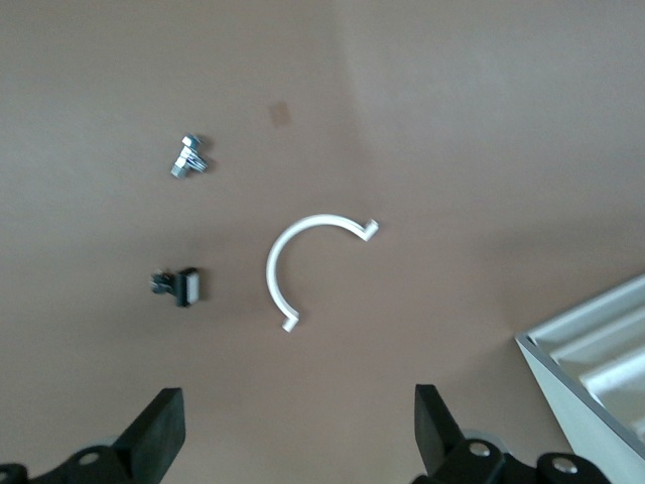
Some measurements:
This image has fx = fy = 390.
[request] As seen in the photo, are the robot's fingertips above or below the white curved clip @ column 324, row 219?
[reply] below
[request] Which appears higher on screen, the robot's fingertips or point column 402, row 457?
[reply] the robot's fingertips
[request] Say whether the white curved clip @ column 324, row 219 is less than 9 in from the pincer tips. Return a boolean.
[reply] false
